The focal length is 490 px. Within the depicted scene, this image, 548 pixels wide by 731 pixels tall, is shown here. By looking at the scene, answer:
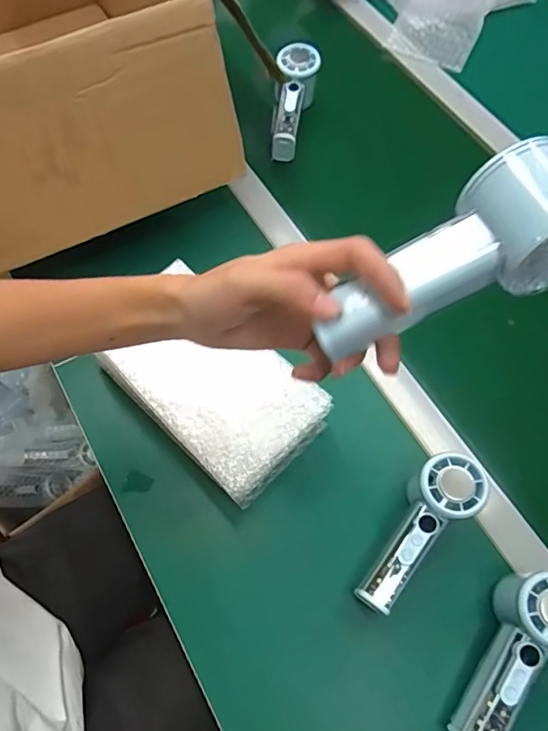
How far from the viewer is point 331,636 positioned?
421 millimetres

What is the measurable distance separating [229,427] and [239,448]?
0.078 ft

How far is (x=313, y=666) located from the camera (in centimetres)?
41.1

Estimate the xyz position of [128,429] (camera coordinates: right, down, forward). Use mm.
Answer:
(-155, 69, 500)

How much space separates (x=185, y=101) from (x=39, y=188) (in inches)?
6.56

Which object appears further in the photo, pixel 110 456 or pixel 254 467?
pixel 110 456

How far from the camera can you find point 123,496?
46.1 centimetres

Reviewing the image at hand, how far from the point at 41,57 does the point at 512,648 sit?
62.1cm

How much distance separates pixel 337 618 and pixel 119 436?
10.89 inches

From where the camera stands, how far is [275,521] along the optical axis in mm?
464

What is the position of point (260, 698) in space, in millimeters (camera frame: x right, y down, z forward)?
(-12, 289, 397)

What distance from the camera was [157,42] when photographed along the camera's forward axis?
1.526ft

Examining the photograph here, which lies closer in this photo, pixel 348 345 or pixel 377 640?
pixel 348 345

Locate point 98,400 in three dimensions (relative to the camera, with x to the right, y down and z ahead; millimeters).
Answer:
(-190, 39, 511)

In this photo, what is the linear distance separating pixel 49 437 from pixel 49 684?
0.510 m

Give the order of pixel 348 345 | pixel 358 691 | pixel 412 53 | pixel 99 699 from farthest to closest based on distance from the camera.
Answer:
1. pixel 412 53
2. pixel 99 699
3. pixel 358 691
4. pixel 348 345

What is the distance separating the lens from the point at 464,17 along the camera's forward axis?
810 mm

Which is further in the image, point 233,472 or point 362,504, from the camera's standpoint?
point 362,504

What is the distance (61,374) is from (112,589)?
24.4 cm

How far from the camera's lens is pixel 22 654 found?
1.389 feet

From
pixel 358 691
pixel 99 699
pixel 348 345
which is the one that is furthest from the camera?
pixel 99 699

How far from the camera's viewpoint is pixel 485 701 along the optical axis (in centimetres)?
37.6

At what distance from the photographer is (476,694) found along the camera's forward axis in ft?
1.255
